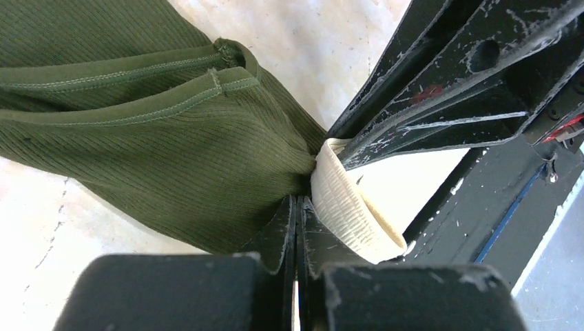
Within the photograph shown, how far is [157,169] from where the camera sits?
0.396ft

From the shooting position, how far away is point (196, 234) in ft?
0.46

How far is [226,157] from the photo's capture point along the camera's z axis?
12.4 centimetres

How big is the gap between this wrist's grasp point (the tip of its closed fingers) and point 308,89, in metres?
0.07

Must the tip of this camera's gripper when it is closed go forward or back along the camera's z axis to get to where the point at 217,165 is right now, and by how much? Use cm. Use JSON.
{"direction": "back", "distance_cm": 2.5}

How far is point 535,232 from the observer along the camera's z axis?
0.27 metres

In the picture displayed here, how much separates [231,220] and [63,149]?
7.1 centimetres

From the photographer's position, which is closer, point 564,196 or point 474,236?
point 474,236

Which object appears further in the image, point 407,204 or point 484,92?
point 407,204

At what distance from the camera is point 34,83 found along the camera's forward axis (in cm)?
10.4

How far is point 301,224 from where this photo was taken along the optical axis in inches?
4.11

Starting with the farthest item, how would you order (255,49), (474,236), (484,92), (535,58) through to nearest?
(474,236)
(255,49)
(484,92)
(535,58)

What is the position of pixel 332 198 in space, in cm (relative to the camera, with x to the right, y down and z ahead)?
(1.5, 1.4, 12.8)

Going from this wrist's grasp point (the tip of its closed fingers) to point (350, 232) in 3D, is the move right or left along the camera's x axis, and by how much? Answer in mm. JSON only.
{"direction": "right", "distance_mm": 22}

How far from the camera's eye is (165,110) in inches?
4.37

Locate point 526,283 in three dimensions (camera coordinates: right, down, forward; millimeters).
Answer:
(208, 107, 267)

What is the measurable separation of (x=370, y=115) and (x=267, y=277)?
9.9 cm

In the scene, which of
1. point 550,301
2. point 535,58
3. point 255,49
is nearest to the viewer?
point 535,58

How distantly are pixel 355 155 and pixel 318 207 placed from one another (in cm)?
2.9

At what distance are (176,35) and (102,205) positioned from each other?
8.1cm

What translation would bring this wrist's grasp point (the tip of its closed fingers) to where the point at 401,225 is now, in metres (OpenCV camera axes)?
(0.073, 0.023, 0.057)

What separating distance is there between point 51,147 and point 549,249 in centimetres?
38.5

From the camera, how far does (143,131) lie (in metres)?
0.11

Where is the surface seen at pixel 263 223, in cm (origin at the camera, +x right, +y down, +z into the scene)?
(-1.6, 2.7, 14.2)

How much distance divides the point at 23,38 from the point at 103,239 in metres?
0.08

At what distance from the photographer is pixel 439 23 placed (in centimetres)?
9.6

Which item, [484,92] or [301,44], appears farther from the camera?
[301,44]
